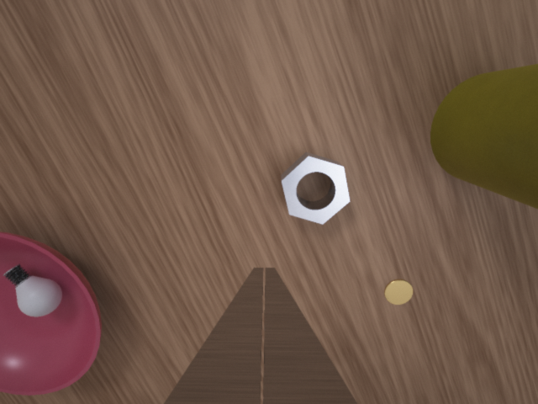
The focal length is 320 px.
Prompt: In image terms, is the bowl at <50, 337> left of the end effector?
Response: yes

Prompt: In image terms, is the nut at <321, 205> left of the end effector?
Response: no

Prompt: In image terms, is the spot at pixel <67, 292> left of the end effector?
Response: yes

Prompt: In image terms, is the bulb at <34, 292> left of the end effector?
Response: yes

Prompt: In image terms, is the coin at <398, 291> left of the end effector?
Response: no

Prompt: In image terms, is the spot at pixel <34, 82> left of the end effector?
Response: yes

